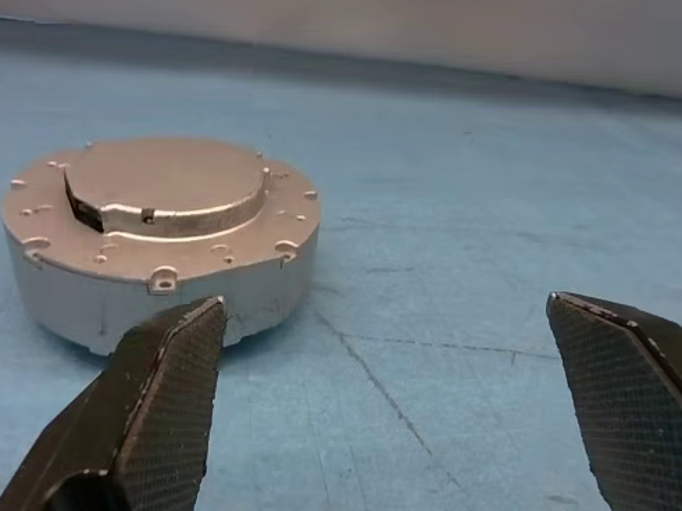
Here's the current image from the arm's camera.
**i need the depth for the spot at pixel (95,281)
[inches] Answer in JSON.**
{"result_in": 6.6}

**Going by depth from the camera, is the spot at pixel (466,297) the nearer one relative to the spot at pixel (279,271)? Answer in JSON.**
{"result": false}

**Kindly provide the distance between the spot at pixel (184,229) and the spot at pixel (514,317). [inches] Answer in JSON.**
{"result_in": 6.1}

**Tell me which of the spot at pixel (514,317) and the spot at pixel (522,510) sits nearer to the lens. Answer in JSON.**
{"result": "spot at pixel (522,510)"}

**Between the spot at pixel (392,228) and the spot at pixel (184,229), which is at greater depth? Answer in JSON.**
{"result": "spot at pixel (392,228)"}

